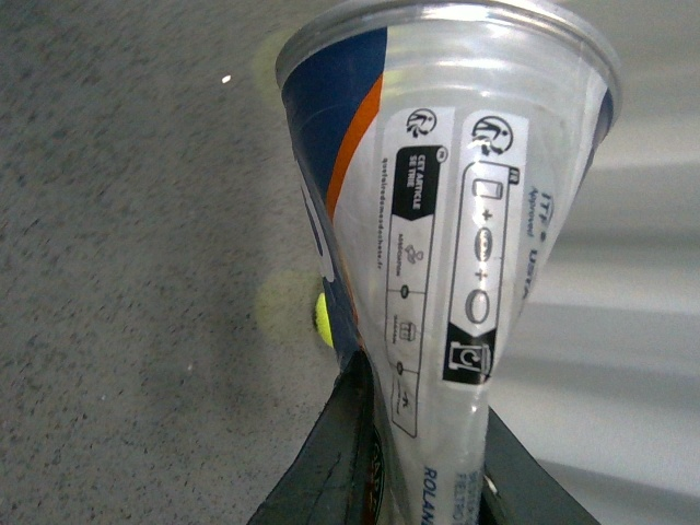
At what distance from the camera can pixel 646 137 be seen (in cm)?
40.0

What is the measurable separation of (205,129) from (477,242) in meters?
0.238

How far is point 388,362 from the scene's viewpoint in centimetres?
6.6

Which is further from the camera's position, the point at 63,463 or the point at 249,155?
the point at 249,155

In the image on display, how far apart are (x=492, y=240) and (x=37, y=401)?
0.673 feet

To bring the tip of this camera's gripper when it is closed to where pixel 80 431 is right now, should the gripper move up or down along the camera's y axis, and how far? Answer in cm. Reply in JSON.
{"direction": "down", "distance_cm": 5.3}

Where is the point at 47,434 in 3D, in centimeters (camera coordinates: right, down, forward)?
(-13.1, 7.2, 18.7)

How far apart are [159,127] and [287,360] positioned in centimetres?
18.6

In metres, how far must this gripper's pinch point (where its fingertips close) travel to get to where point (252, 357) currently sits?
0.216

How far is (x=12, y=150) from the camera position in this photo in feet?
0.568

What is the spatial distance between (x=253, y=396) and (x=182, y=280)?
0.335 ft

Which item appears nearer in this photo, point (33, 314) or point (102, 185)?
point (33, 314)

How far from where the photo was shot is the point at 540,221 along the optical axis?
65 millimetres

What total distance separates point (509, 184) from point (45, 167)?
0.197 m

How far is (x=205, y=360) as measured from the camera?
0.863 ft

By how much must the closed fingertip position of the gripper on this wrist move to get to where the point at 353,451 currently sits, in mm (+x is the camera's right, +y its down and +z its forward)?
(-7, 6, -33)

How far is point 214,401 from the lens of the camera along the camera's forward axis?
0.271 meters

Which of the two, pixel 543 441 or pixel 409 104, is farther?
pixel 543 441

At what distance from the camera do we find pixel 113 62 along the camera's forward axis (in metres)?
0.208

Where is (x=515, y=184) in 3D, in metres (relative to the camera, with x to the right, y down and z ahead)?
(0.024, -0.012, 0.062)

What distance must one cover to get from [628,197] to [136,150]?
429mm

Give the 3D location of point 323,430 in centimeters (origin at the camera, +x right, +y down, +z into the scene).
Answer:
(-0.5, 2.7, 7.2)

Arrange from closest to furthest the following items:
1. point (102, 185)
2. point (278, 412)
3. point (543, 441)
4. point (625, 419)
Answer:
1. point (102, 185)
2. point (278, 412)
3. point (625, 419)
4. point (543, 441)

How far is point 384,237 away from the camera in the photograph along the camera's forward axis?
0.065 metres

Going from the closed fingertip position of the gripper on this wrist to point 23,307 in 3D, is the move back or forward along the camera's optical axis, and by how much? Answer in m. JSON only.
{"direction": "forward", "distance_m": 0.078}

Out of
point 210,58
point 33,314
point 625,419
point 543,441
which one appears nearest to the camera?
point 33,314

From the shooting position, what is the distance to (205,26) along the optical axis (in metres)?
0.257
